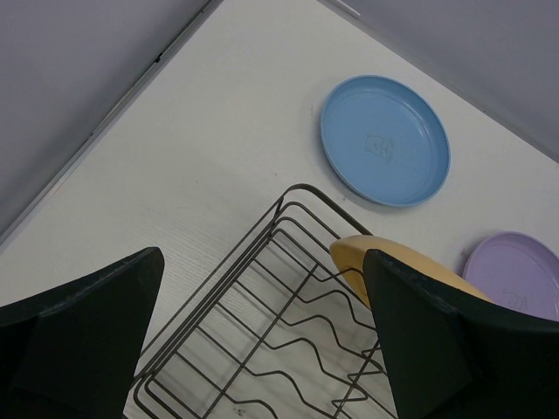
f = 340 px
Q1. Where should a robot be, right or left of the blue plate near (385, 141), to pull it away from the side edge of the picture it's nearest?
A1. left

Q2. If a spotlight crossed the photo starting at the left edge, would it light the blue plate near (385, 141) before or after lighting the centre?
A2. after

